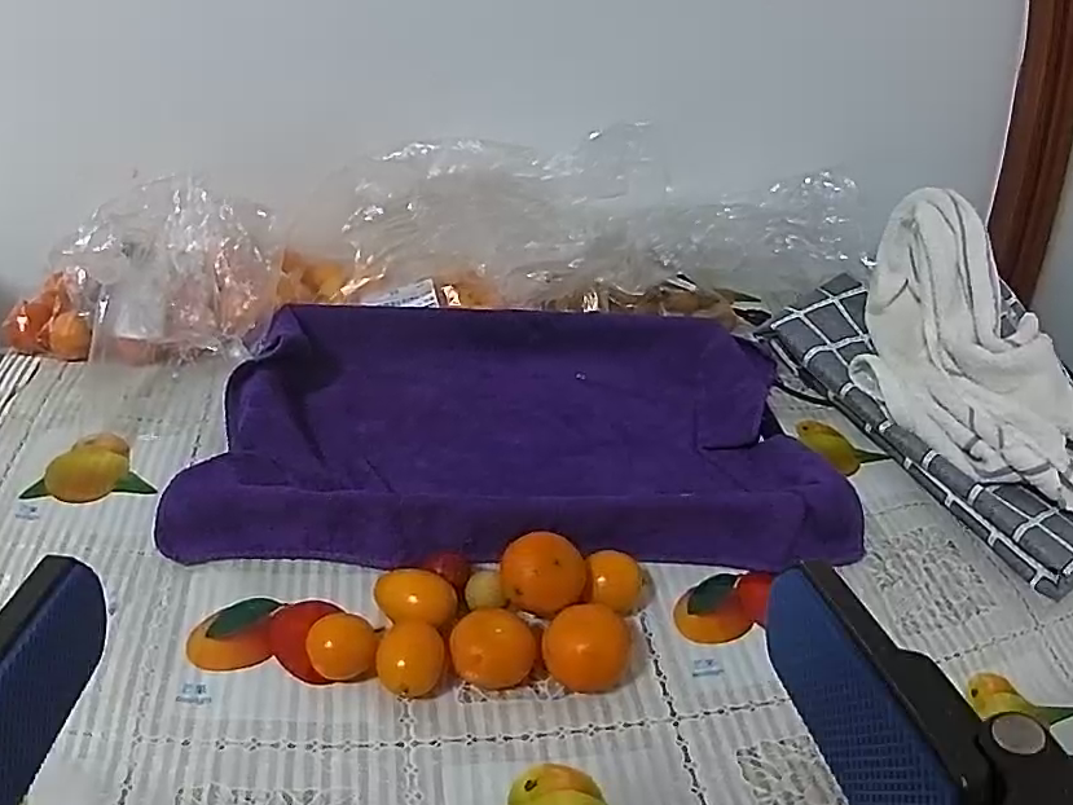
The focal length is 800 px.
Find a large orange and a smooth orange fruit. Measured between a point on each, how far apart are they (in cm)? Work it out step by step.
Large orange: at (590, 638), depth ≈ 33.4 cm
Smooth orange fruit: at (540, 568), depth ≈ 35.9 cm
Difference in the image plane ≈ 3.4 cm
Depth difference = 35.9 - 33.4 = 2.5 cm
Total distance = √(difference in the image plane² + depth difference²) = √(3.4² + 2.5²) = 4.2 cm
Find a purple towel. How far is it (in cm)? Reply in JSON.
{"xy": [382, 434], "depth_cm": 50.0}
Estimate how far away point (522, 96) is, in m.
0.632
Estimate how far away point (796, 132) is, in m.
0.654
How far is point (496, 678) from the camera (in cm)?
33.3
